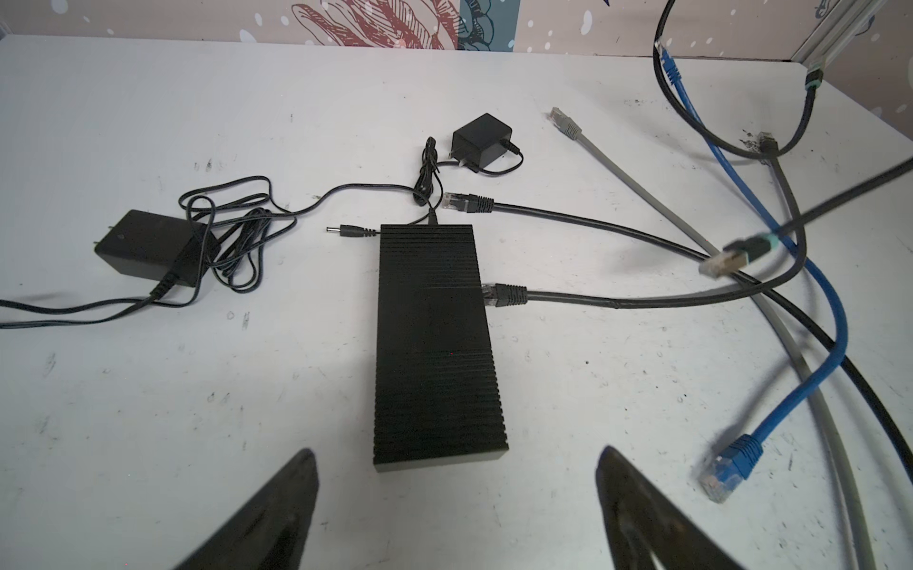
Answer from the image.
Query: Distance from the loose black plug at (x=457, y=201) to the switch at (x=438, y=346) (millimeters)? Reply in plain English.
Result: A string stretched from the switch at (x=438, y=346) to the loose black plug at (x=457, y=201) would measure 132 mm.
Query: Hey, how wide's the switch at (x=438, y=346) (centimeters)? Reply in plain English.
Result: From the image, the width of the switch at (x=438, y=346) is estimated at 6.5 cm.
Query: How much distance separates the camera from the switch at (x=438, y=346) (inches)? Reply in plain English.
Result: The switch at (x=438, y=346) sits 7.2 in from the camera.
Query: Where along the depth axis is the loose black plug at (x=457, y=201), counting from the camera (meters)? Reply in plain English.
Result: The distance from the camera to the loose black plug at (x=457, y=201) is 0.271 m.
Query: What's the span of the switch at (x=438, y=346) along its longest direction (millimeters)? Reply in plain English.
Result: The span of the switch at (x=438, y=346) along its longest direction is 138 mm.
